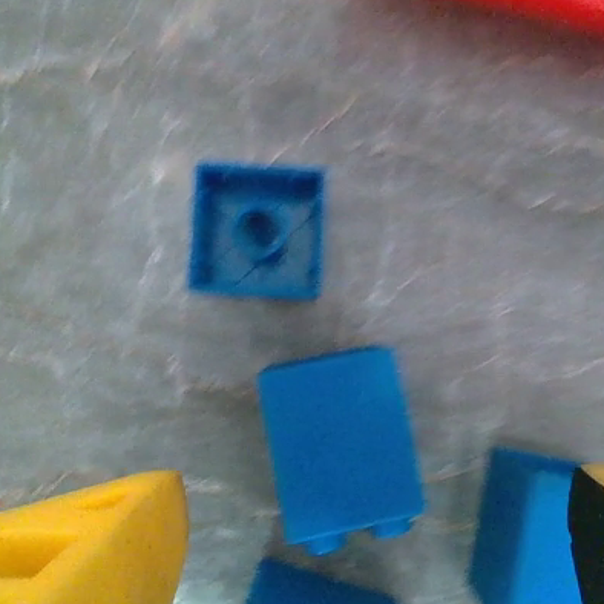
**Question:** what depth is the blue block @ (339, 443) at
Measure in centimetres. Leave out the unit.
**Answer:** 13.4

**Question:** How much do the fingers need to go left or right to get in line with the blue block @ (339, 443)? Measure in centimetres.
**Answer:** 0.7 left

